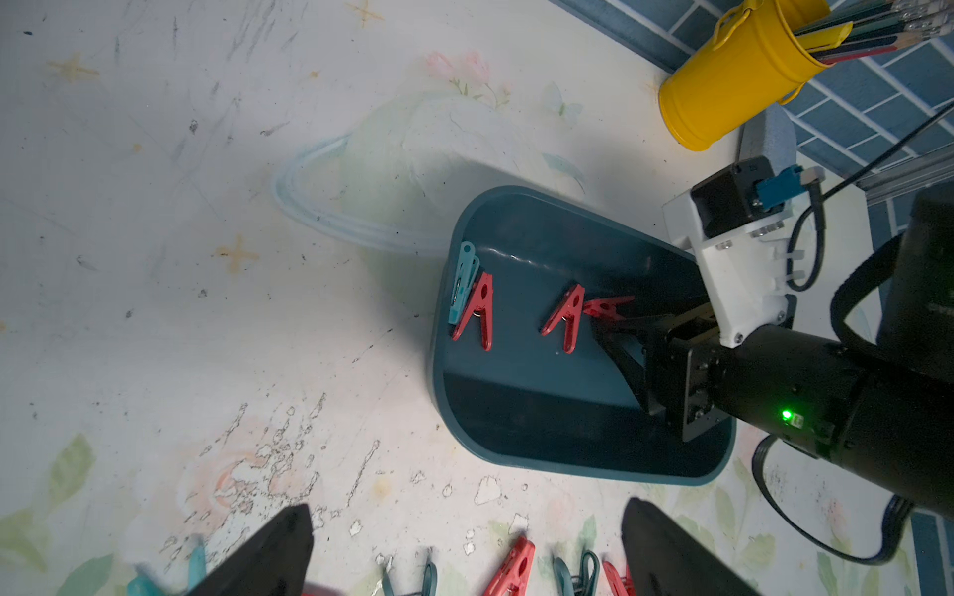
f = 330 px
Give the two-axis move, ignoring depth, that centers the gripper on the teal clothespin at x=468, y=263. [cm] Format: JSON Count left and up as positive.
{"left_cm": -0.1, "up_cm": 0.9}

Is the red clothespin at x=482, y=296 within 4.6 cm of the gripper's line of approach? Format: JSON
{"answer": true}

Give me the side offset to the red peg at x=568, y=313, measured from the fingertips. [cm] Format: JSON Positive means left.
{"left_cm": -8.5}

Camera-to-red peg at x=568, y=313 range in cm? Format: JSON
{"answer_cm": 28.4}

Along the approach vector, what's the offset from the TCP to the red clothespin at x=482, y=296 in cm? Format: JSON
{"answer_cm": 17.5}

